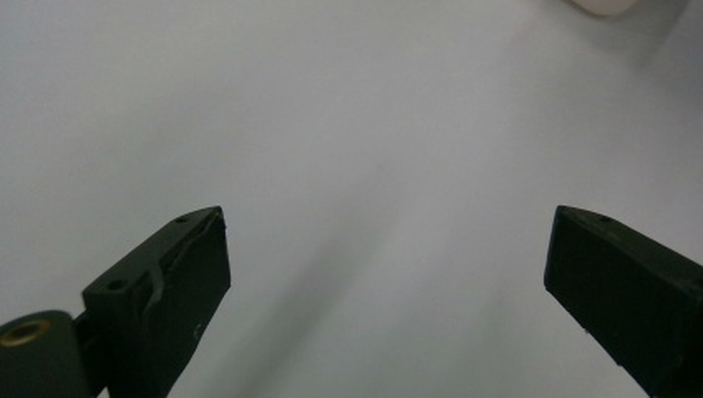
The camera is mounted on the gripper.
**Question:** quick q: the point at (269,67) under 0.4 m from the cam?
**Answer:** Yes

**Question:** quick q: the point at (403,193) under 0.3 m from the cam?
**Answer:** Yes

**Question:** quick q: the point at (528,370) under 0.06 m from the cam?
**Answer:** No

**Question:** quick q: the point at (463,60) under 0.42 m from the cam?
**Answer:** Yes

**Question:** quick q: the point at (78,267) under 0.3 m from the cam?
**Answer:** Yes

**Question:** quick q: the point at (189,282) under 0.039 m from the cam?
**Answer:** No

